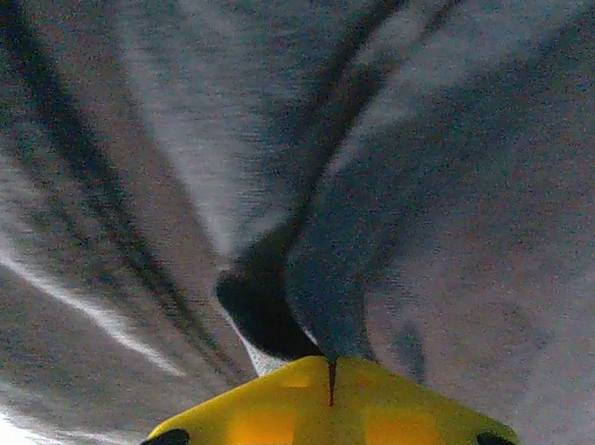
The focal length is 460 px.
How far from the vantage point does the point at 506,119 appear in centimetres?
9.5

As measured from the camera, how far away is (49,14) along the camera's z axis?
74mm

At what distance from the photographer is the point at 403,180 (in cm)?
9.7

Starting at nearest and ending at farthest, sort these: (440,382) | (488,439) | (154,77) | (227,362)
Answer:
(488,439) → (154,77) → (227,362) → (440,382)

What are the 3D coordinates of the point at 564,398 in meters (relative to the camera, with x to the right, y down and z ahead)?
(0.105, 0.070, 0.173)

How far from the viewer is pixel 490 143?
3.88 inches

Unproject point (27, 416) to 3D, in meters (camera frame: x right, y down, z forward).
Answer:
(-0.074, 0.053, 0.130)

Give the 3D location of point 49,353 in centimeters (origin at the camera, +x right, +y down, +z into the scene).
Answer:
(-6.2, 3.3, 11.8)

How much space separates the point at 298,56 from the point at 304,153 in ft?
0.061

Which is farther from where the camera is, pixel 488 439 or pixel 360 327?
pixel 360 327

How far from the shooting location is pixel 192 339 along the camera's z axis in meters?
0.118

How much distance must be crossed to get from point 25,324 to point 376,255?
85mm

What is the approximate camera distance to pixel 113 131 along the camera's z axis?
86 mm

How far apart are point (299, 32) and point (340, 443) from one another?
0.214ft

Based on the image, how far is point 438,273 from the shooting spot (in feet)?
0.398

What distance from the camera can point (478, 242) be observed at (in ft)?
0.382

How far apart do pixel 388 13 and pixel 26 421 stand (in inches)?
5.52

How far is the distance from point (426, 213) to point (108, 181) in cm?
7.0

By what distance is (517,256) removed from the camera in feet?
0.402

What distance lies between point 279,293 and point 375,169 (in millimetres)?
38

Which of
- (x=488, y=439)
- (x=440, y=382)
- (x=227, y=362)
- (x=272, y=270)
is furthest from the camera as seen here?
(x=440, y=382)

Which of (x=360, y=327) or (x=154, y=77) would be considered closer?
(x=154, y=77)

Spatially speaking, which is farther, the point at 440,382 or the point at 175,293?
the point at 440,382
